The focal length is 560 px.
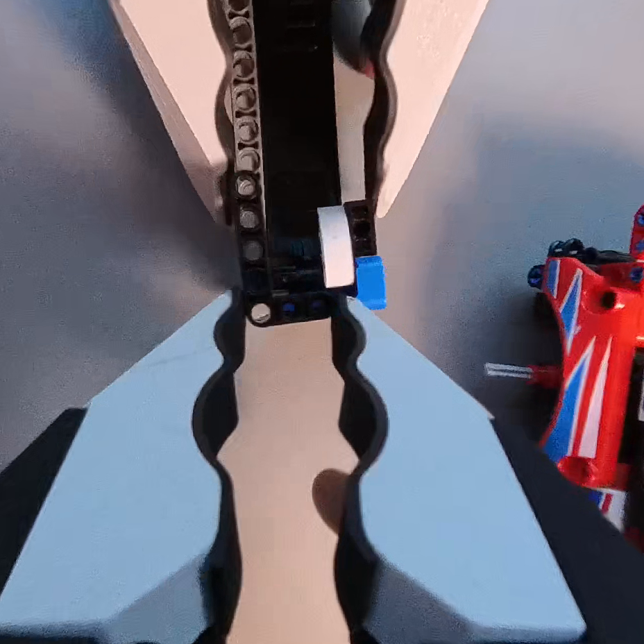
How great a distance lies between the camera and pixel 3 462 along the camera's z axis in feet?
0.51

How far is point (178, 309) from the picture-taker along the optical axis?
0.17 metres

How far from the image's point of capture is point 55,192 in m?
0.16

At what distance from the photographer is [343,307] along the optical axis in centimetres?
12.8

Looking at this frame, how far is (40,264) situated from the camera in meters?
0.16

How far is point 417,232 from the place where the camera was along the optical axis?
0.19 metres

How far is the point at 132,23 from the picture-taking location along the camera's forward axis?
0.12 metres

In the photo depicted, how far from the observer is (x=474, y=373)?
198 mm

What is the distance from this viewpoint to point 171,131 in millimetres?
144
